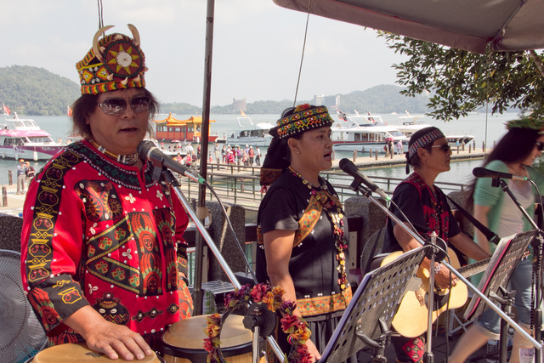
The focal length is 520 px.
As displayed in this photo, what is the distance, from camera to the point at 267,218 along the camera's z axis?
8.50 ft

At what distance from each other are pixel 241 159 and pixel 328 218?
42.3 m

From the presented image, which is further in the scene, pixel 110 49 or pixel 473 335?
pixel 473 335

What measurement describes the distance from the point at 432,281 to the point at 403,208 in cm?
91

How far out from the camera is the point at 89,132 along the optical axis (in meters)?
2.13

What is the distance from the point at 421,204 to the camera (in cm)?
341

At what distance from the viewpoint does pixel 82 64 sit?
6.81 ft

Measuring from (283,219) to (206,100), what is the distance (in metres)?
1.04

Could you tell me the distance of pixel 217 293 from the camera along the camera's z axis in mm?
4340

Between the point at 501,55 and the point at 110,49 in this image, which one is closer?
the point at 110,49

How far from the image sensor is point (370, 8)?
4109 millimetres

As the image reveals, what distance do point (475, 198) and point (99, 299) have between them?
3208mm

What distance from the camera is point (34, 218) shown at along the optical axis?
1.77 meters

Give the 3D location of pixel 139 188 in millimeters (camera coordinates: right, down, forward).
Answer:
(-531, 27, 2090)

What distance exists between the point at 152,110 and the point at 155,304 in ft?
2.82

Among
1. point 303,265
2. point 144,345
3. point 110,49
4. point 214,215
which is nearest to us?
point 144,345

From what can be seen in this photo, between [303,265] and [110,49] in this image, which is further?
[303,265]

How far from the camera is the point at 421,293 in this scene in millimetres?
3492

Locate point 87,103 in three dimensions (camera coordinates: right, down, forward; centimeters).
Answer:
(-74, -31, 208)

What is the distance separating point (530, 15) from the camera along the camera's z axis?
164 inches

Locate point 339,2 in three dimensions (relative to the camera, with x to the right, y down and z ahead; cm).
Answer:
(51, -136, 394)

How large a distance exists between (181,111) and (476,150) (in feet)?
108

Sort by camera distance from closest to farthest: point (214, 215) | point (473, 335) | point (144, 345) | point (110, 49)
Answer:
point (144, 345)
point (110, 49)
point (473, 335)
point (214, 215)
